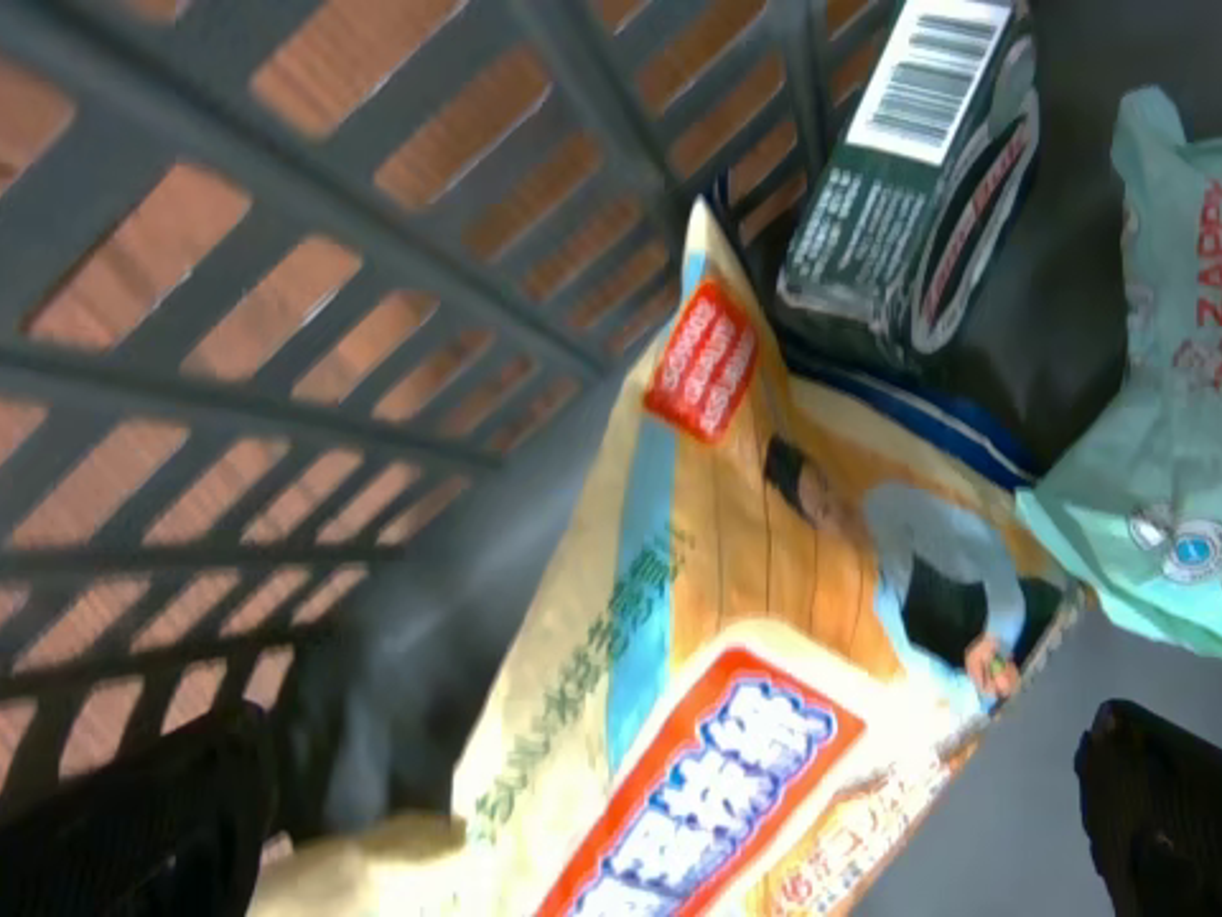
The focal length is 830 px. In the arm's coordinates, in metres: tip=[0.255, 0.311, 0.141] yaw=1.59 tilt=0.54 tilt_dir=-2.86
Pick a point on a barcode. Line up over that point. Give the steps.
Barcode: at (915, 72)
Spot straight below the gripper: (738, 619)
Error right in the picture ~ 0.037 m
Error up in the picture ~ 0.108 m
Picture right, in the arm's axes = (cos(yaw), sin(yaw)) = (cos(1.59), sin(1.59)) = (-0.019, 1.000)
Picture up, in the arm's axes = (-sin(yaw), cos(yaw)) = (-1.000, -0.019)
Move = error right * picture right + error up * picture up = 0.037 * (-0.019, 1.000) + 0.108 * (-1.000, -0.019) = (-0.109, 0.035) m
Goal = tip + move = (0.255, 0.311) + (-0.109, 0.035) = (0.146, 0.346) m
Distance to move = sqrt((-0.109)**2 + 0.035**2) = 0.114 m
Lined up already (within 0.02 m)? 0.114 >= 0.02, so no
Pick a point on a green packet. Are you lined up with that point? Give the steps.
Green packet: at (915, 194)
Spot straight below the gripper: (738, 619)
Error right in the picture ~ 0.038 m
Error up in the picture ~ 0.086 m
Picture right, in the arm's axes = (cos(yaw), sin(yaw)) = (cos(1.59), sin(1.59)) = (-0.019, 1.000)
Picture up, in the arm's axes = (-sin(yaw), cos(yaw)) = (-1.000, -0.019)
Move = error right * picture right + error up * picture up = 0.038 * (-0.019, 1.000) + 0.086 * (-1.000, -0.019) = (-0.087, 0.036) m
Goal = tip + move = (0.255, 0.311) + (-0.087, 0.036) = (0.168, 0.347) m
Distance to move = sqrt((-0.087)**2 + 0.036**2) = 0.094 m
Lined up (within 0.02 m)? 0.094 >= 0.02, so no
